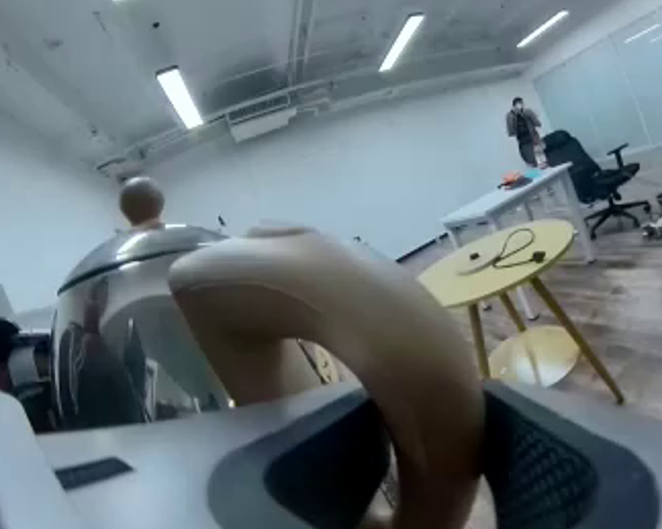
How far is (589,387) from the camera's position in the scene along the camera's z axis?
95.4 centimetres

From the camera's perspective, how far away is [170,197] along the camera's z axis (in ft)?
15.481

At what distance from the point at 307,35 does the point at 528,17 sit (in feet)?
16.567

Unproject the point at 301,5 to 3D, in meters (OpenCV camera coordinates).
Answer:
(-0.502, -2.650, 2.701)

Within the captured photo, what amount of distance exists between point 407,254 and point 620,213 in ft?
11.576

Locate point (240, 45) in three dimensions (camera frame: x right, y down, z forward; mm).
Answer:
(-1253, -2526, 3317)

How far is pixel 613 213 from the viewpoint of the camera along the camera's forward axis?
1.880 m

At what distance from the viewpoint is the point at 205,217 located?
4.791 metres

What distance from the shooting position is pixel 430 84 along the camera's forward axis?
5.077 m

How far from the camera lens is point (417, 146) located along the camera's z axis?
5.184 meters

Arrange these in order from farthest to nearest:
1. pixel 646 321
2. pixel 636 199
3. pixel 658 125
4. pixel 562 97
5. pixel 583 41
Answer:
pixel 562 97 > pixel 583 41 > pixel 658 125 > pixel 636 199 > pixel 646 321

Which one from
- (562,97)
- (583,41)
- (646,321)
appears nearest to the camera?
(646,321)

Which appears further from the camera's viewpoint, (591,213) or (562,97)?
(562,97)

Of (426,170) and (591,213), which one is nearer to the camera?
(591,213)

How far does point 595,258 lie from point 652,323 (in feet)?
3.200

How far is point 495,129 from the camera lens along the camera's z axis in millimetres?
5365

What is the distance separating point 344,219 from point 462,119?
10.384 ft

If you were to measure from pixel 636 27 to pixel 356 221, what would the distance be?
6145mm

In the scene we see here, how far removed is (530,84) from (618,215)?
5.564 metres

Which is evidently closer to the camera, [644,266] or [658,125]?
[644,266]

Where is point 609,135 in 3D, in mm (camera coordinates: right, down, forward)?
(5330, -2532, 4049)

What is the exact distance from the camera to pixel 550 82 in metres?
4.783

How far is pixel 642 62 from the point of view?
2.769 metres
